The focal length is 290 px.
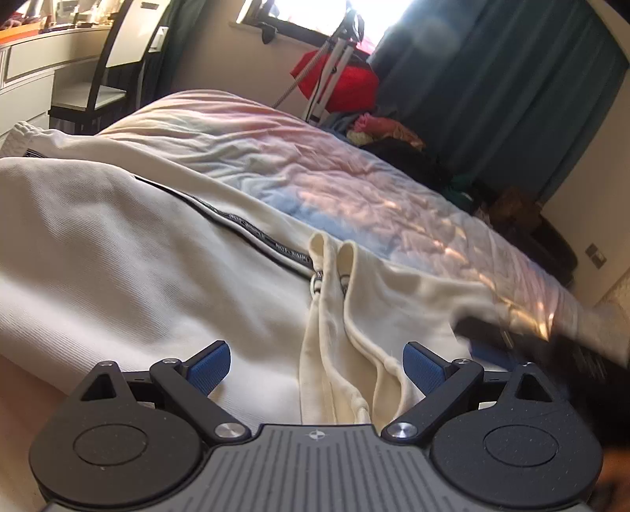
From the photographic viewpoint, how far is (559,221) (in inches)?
59.18

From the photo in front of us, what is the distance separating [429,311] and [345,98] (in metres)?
1.218

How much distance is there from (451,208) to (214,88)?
1527 millimetres

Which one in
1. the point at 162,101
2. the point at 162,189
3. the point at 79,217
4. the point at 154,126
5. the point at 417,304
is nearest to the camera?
the point at 79,217

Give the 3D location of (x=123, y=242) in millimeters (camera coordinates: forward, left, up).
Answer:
(186, 146, 25)

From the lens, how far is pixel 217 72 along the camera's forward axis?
4.479 ft

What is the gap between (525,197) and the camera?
1465mm

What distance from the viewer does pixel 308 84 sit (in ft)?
3.714

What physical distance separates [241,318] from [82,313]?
0.390ft

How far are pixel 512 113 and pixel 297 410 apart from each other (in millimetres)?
1962

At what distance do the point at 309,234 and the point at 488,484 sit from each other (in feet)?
1.014

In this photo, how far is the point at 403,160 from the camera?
3.689ft

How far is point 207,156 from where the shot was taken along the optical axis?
0.381 metres

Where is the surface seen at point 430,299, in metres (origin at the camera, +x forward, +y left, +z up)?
(0.335, -0.136, -0.029)

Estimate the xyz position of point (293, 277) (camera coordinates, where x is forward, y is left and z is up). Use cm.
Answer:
(27.9, 2.3, -0.2)

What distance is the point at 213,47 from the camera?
126.4cm

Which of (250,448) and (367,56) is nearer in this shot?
(250,448)

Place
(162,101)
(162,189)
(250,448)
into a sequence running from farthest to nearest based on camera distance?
(162,101) > (162,189) > (250,448)

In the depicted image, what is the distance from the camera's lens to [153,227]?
210 mm

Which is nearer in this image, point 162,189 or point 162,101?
point 162,189

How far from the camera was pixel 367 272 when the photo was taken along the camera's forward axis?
29.8 cm

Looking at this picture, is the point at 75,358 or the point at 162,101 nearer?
the point at 75,358

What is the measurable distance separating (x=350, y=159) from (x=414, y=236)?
0.237 metres
